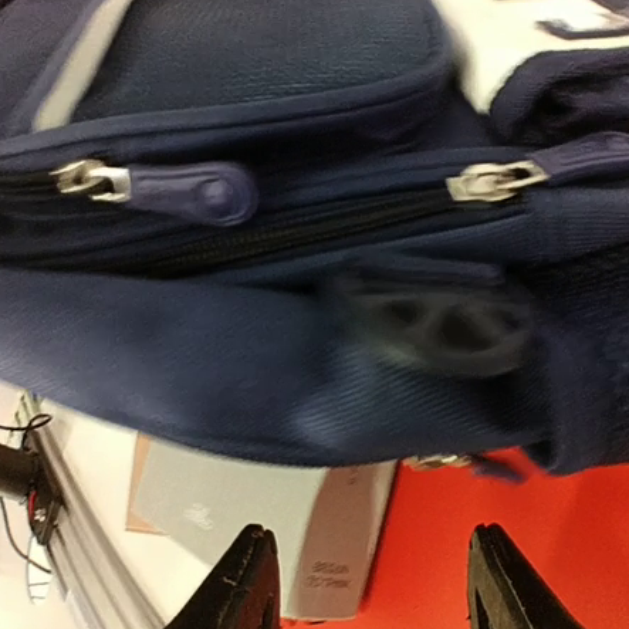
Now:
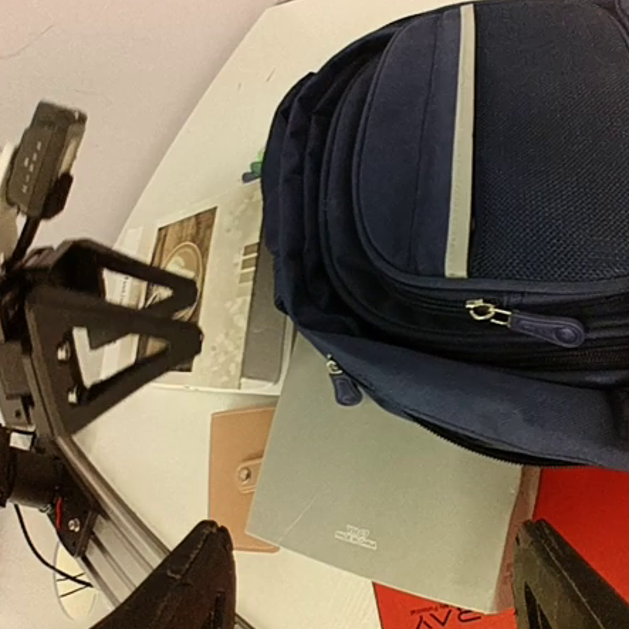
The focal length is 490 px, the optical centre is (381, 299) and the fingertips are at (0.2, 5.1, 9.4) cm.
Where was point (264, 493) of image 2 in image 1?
[149, 471]
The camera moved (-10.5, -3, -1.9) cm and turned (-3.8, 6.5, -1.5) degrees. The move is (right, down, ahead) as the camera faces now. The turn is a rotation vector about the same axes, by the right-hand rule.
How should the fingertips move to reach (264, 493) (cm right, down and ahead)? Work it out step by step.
Same point in image 1: (149, 471)
Lens distortion: too large to triangulate
Estimated depth ≈ 27.0 cm
Right of the camera ≈ -6.9 cm
Down from the camera ≈ 11.5 cm
From the fingertips = (right, down, depth) - fingertips = (-6.9, 11.5, 27.0) - (0.2, 5.1, 9.4) = (-7.1, 6.4, 17.6) cm
Between the fingers? no
